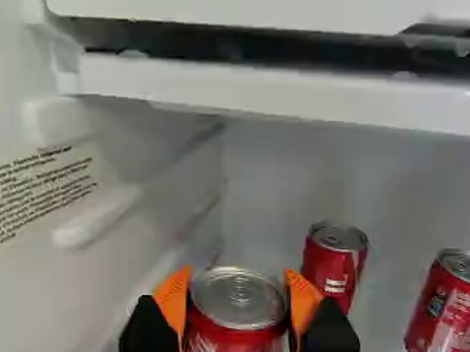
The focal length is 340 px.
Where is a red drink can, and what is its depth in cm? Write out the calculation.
Location: (335, 254)
Edges: (304, 258), (362, 273)
Size in the image = √((362 - 304)² + (273 - 258)²) = 60 px
Real size ≈ 5.3 cm
Distance from the camera = focal length · real size / size in the image = 340 · 5.3 / 60 = 30.0 cm
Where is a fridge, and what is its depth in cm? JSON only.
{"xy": [66, 87], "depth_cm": 15.0}
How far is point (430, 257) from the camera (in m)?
0.41
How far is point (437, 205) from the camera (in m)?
0.39
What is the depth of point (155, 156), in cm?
24.7
